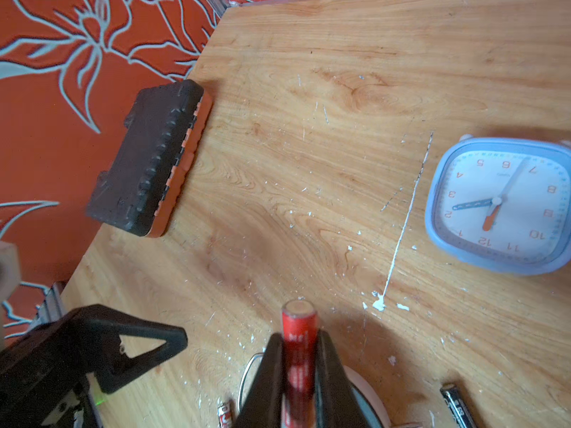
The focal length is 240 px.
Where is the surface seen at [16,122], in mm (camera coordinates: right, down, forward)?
(-470, -150, 449)

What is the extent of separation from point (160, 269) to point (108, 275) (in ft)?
0.49

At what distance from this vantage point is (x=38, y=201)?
1.656 feet

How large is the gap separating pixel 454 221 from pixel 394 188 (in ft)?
0.24

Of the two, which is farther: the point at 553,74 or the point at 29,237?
the point at 29,237

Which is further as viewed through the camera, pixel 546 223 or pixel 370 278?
pixel 370 278

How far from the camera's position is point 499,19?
0.24m

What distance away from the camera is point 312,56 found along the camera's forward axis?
14.72 inches

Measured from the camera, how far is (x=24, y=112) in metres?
0.45

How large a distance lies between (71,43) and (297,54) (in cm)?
41.8

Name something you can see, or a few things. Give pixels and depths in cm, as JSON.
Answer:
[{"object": "red battery", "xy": [299, 333], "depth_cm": 8.1}, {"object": "blue square clock", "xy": [507, 203], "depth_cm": 16.9}]

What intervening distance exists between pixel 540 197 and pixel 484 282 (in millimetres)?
73

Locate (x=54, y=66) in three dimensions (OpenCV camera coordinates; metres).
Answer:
(-0.415, -0.249, 0.454)

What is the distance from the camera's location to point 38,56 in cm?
43.8

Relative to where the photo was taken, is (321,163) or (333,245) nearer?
(333,245)

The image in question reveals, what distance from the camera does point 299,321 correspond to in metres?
0.08

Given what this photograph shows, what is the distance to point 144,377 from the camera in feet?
1.15

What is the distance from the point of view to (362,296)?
235 millimetres
